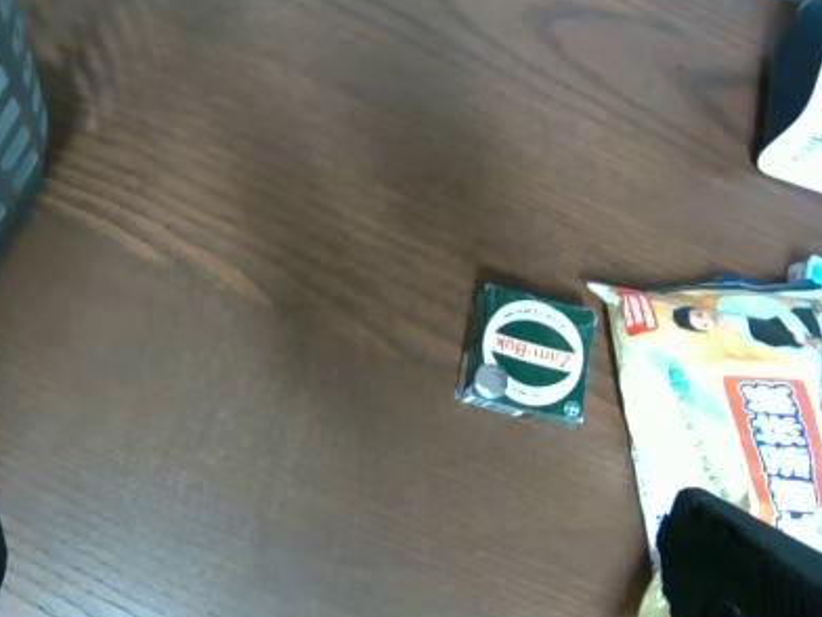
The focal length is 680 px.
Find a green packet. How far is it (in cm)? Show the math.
Location: (527, 332)
Edge pixels: (467, 343), (588, 365)
Span in pixels = √((588 − 467)² + (365 − 343)²) = 123 px
Actual span ≈ 6.5 cm
Distance = focal length × actual span / span in pixels = 680 × 6.5 / 123 = 35.9 cm
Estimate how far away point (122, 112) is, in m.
0.401
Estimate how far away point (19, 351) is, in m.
0.355
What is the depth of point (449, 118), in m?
0.424
